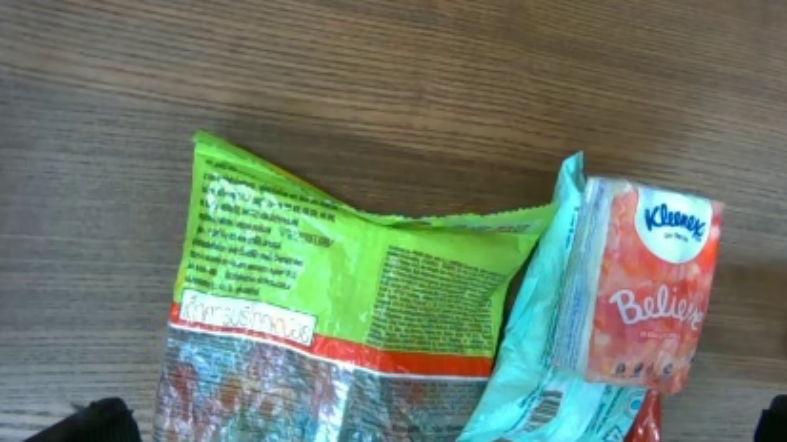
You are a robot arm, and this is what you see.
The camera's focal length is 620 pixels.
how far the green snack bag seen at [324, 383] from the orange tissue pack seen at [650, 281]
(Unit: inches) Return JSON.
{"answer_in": 4.9}
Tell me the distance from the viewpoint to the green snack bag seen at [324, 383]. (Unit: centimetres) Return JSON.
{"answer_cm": 23.3}
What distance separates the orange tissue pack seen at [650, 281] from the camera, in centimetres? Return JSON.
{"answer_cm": 21.8}
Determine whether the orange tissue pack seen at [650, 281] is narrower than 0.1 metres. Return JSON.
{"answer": true}
